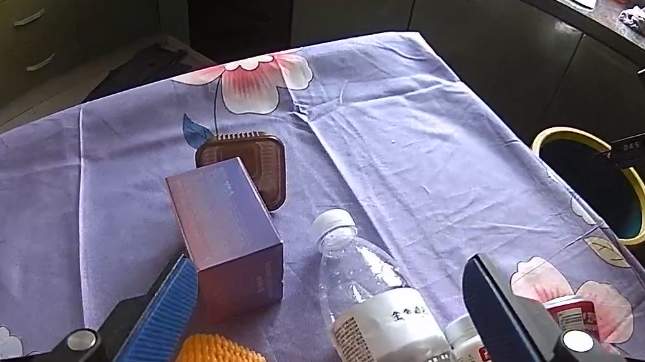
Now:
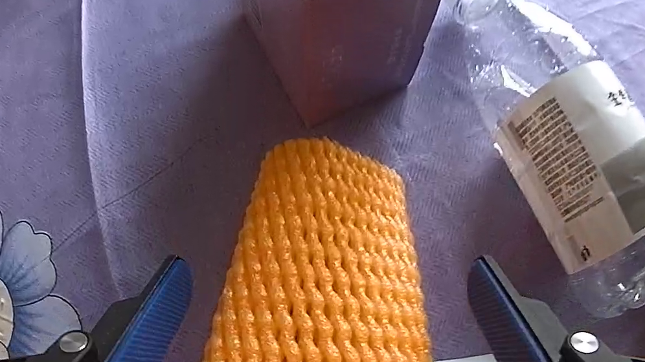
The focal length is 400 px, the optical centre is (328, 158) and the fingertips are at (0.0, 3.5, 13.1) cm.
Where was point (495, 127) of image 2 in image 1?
[330, 329]
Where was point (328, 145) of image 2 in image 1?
[217, 339]
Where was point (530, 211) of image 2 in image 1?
out of view
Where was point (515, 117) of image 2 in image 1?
[334, 326]
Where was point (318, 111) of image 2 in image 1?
[218, 316]
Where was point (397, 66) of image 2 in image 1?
[268, 292]
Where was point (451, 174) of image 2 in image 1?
[302, 357]
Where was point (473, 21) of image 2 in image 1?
[326, 257]
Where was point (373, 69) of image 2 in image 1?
[250, 295]
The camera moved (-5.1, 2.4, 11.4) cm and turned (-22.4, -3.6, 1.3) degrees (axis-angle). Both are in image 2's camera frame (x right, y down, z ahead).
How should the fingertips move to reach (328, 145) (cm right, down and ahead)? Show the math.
Same point in image 1: (217, 339)
Lens distortion: too large to triangulate
Depth by eye ≈ 13.8 cm
Right of the camera = (x - centre x) × depth / focal length = (328 - 328) × 13.8 / 400 = 0.0 cm
Down from the camera = (y - centre y) × depth / focal length = (145 - 158) × 13.8 / 400 = -0.4 cm
From the fingertips = (right, down, depth) - fingertips = (0.0, -0.4, 13.8) - (0.0, 3.5, 13.1) = (0.0, -3.9, 0.7) cm
Between the fingers? no
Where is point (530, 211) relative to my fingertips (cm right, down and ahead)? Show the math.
Same point in image 1: out of view, so can't triangulate
Depth by eye ≈ 16.0 cm
Right of the camera ≈ 9.0 cm
Down from the camera ≈ 2.4 cm
From the fingertips = (right, down, depth) - fingertips = (9.0, 2.4, 16.0) - (0.0, 3.5, 13.1) = (9.0, -1.1, 2.9) cm
Between the fingers? no
